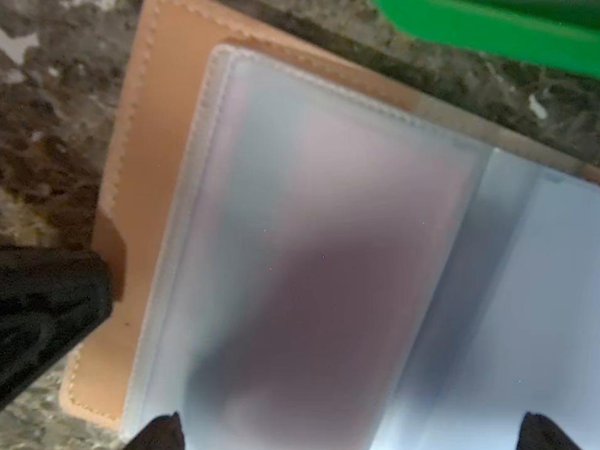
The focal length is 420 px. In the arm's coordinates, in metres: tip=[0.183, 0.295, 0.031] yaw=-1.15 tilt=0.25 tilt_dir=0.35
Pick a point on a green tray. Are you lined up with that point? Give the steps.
Green tray: pixel (596, 50)
Going straight down, the gripper lands at: (347, 398)
Error right in the picture ≈ 0.033 m
Error up in the picture ≈ 0.075 m
Picture right, in the arm's axes = (cos(yaw), sin(yaw)) = (cos(-1.15), sin(-1.15)) = (0.408, -0.913)
Picture up, in the arm's axes = (-sin(yaw), cos(yaw)) = (0.913, 0.408)
Move = error right · picture right + error up · picture up = 0.033 · (0.408, -0.913) + 0.075 · (0.913, 0.408) = (0.082, 0.000) m
Goal = tip + move = (0.183, 0.295) + (0.082, 0.000) = (0.265, 0.295) m
Length of the move = √(0.082² + 0.000²) = 0.082 m
Lined up (within 0.02 m)? 0.082 ≥ 0.02, so no
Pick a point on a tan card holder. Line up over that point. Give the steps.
Tan card holder: pixel (140, 172)
Going straight down, the gripper lands at: (347, 398)
Error right in the picture ≈ -0.048 m
Error up in the picture ≈ 0.053 m
Picture right, in the arm's axes = (cos(yaw), sin(yaw)) = (cos(-1.15), sin(-1.15)) = (0.408, -0.913)
Picture up, in the arm's axes = (-sin(yaw), cos(yaw)) = (0.913, 0.408)
Move = error right · picture right + error up · picture up = -0.048 · (0.408, -0.913) + 0.053 · (0.913, 0.408) = (0.029, 0.065) m
Goal = tip + move = (0.183, 0.295) + (0.029, 0.065) = (0.212, 0.360) m
Length of the move = √(0.029² + 0.065²) = 0.071 m
Already lined up (within 0.02 m)? 0.071 ≥ 0.02, so no
